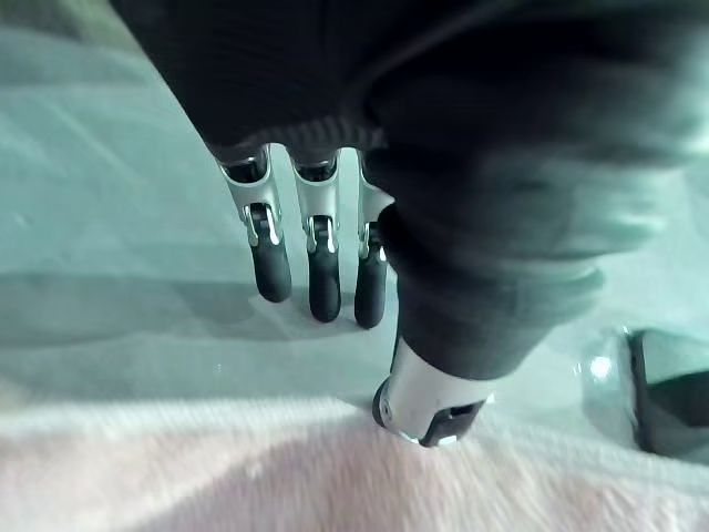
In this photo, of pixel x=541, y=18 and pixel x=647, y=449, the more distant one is pixel x=647, y=449.
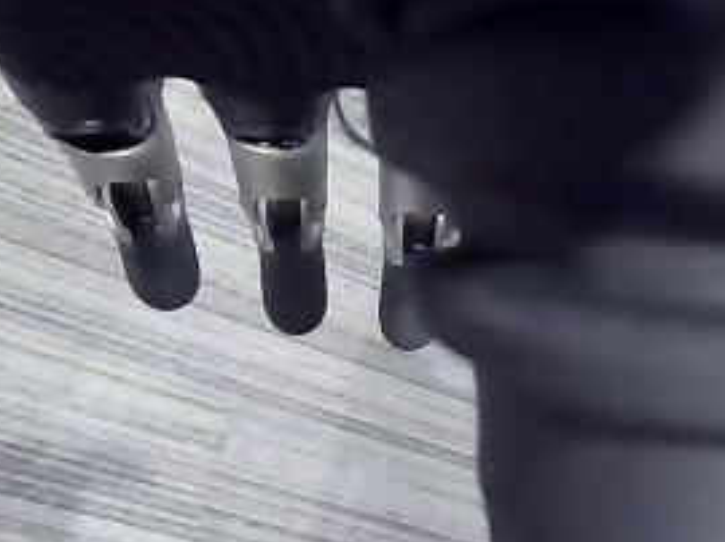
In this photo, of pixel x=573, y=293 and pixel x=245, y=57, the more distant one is pixel x=245, y=57.
